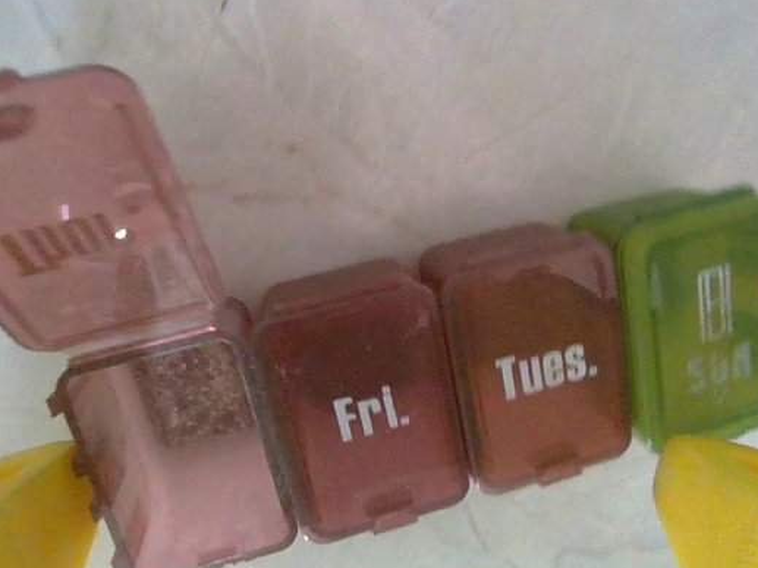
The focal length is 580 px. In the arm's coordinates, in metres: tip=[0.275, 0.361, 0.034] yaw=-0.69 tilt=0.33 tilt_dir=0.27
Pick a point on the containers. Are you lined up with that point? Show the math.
Containers: pixel (390, 398)
Spot straight below the gripper: (376, 470)
Offset right in the picture: about 0.001 m
Offset up in the picture: about 0.014 m
Picture right, in the arm's axes = (cos(yaw), sin(yaw)) = (cos(-0.69), sin(-0.69)) = (0.771, -0.637)
Picture up, in the arm's axes = (-sin(yaw), cos(yaw)) = (0.637, 0.771)
Move = offset right * picture right + offset up * picture up = 0.001 * (0.771, -0.637) + 0.014 * (0.637, 0.771) = (0.010, 0.010) m
Target = tip + move = (0.275, 0.361) + (0.010, 0.010) = (0.285, 0.371) m
Length of the move = sqrt(0.010^2 + 0.010^2) = 0.014 m
Lined up (within 0.02 m)? 0.014 < 0.02, so yes
